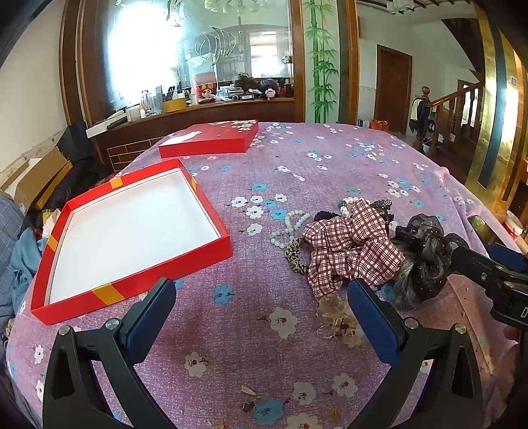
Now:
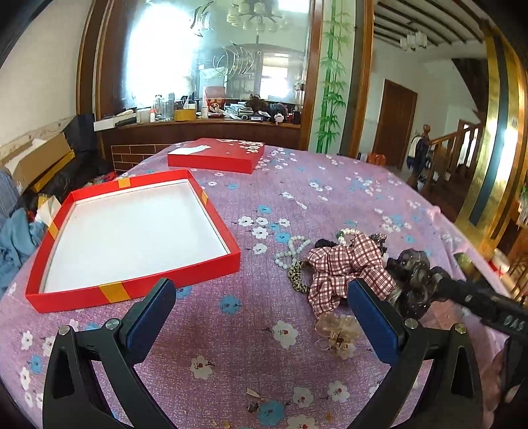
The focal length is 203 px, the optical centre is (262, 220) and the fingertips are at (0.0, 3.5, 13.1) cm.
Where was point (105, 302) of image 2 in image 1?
[102, 305]
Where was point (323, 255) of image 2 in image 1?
[319, 230]
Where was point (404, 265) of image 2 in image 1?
[414, 233]
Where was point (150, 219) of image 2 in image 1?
[143, 215]
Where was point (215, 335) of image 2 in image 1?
[208, 329]
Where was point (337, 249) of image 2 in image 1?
[334, 222]
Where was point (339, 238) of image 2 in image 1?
[341, 208]
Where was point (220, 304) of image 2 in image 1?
[213, 294]
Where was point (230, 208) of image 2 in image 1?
[223, 190]
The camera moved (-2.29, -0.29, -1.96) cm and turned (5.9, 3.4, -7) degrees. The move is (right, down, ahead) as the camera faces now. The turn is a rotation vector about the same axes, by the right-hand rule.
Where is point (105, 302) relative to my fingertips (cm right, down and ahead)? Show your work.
In image 1: (102, 305)
Lens distortion: too large to triangulate
Estimated depth ≈ 14.4 cm
Right of the camera ≈ -15.7 cm
Down from the camera ≈ 8.1 cm
From the fingertips = (right, down, depth) - fingertips = (-15.7, 8.1, 14.4) - (0.0, 3.5, 13.1) = (-15.7, 4.6, 1.3) cm
Would closing now pinch that exact spot? no
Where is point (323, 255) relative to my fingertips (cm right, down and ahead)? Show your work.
In image 1: (319, 230)
Lens distortion: small
With the camera's turn undone = (319, 230) rotated by (-5.9, -3.4, 7) degrees = (304, 257)
Shift in x = 304 - 323 = -19 px
Pixels from centre = 304 - 262 = 42 px
Depth = (focal length × move right - pixels from centre × move ahead) / shift = (203 × (-2.29) - 42 × (-1.96)) / (-19) = (-464.87 - (-82.32)) / (-19) = -382.55 / (-19) = 20.1 cm
Right of the camera ≈ 6.3 cm
Down from the camera ≈ 3.6 cm
From the fingertips = (right, down, depth) - fingertips = (6.3, 3.6, 20.1) - (0.0, 3.5, 13.1) = (6.3, 0.1, 7.0) cm
Would closing now pinch that exact spot? no
